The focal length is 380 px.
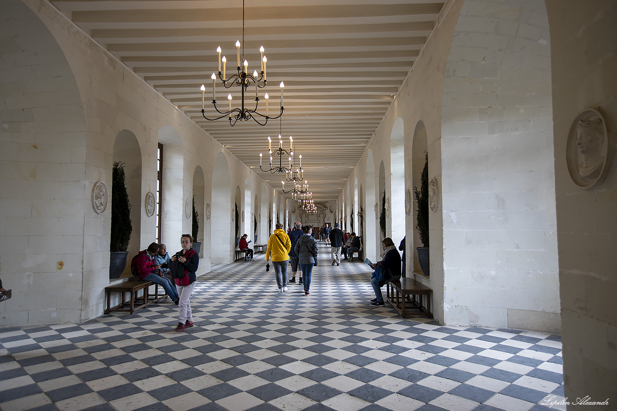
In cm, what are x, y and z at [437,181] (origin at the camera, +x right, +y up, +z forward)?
(179, 33, 526)

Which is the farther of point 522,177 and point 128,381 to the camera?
point 522,177

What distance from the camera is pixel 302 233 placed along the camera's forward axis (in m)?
8.20

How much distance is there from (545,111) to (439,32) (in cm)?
175

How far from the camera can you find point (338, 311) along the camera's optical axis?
5.88 meters

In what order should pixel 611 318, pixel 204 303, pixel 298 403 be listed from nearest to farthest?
pixel 611 318, pixel 298 403, pixel 204 303

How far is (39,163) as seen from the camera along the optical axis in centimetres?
519

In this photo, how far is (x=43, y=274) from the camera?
5.11 m

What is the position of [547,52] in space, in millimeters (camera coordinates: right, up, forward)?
(2899, 1865, 4609)

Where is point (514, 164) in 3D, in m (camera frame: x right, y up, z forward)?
(2.71, 0.54, 5.00)

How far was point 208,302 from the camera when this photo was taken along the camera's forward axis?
6.70 m

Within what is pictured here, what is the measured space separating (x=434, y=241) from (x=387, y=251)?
1.02 m

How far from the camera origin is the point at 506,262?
493cm

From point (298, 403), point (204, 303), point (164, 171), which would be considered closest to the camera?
point (298, 403)

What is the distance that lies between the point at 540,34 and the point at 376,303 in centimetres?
441

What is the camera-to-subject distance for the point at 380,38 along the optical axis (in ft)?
18.4

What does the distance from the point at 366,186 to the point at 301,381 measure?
1093 centimetres

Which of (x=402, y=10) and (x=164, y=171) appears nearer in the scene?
(x=402, y=10)

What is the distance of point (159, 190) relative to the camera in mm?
9148

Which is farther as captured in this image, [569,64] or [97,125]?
[97,125]

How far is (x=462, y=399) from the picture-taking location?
2.84 metres

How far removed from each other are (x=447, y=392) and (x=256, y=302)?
4.29 metres

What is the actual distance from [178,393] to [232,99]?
6228mm
